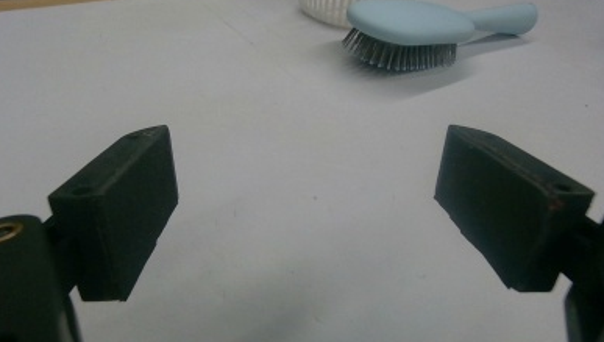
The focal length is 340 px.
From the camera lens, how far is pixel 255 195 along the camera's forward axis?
0.571 ft

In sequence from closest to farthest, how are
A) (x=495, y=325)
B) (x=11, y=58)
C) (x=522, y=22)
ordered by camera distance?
(x=495, y=325)
(x=11, y=58)
(x=522, y=22)

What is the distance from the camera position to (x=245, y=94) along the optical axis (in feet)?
0.784

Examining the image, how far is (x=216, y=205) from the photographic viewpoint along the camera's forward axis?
0.548ft

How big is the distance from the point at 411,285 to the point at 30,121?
22.9 cm

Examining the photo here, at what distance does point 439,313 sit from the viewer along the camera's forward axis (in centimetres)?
14.1

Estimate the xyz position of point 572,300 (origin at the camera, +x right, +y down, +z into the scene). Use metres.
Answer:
(0.052, 0.025, 0.066)

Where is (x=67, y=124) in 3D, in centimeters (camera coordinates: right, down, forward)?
(-14.0, -2.8, 19.7)

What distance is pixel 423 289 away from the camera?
0.147m

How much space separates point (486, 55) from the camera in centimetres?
32.9

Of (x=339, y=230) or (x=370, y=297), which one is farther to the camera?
(x=339, y=230)

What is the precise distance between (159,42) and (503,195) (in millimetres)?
286

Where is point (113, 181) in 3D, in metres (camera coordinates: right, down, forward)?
(-0.039, 0.002, 0.069)

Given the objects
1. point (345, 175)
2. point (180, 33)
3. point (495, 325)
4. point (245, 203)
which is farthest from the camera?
point (180, 33)

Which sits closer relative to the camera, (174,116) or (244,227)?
(244,227)

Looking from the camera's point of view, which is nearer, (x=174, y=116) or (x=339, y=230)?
(x=339, y=230)

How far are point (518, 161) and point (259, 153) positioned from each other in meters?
0.139

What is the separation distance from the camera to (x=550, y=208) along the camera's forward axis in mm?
68

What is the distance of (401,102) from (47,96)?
0.798ft

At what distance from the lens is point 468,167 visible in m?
0.090

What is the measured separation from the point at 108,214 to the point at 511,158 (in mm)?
90

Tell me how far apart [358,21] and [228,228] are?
0.185 metres

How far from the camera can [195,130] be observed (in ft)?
0.675
